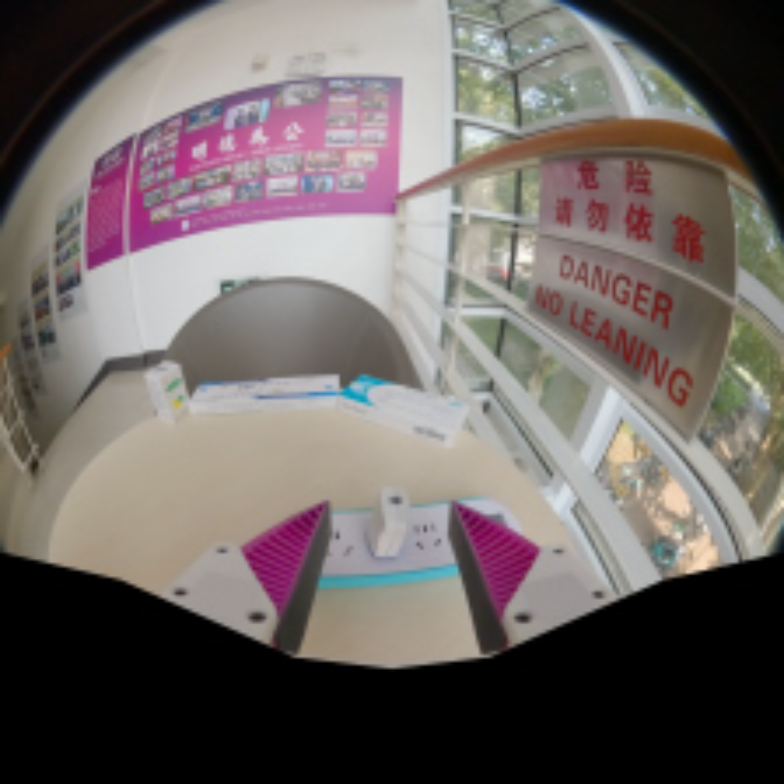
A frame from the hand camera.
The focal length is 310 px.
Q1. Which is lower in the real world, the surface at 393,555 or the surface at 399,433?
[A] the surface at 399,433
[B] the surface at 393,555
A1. [A] the surface at 399,433

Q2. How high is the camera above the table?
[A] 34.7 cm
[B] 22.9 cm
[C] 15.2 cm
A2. [B] 22.9 cm

